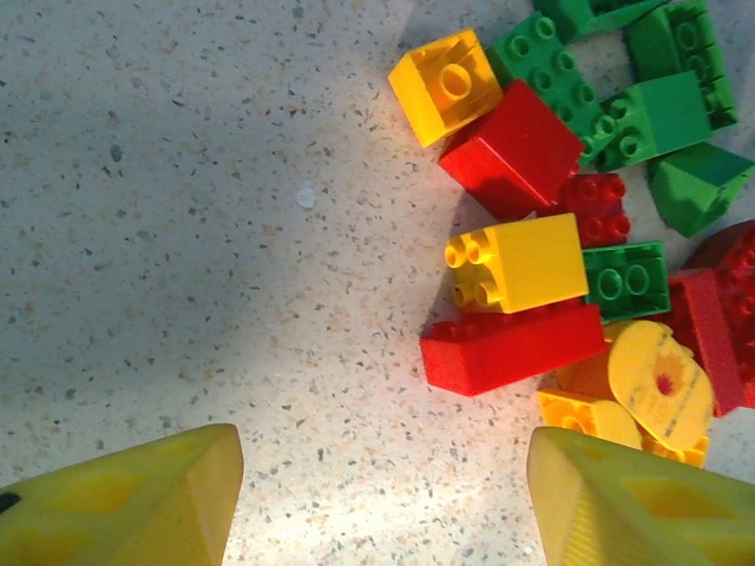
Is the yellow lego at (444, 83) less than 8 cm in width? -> Yes.
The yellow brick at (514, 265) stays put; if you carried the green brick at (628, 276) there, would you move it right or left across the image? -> left
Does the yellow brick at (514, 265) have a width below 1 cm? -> No.
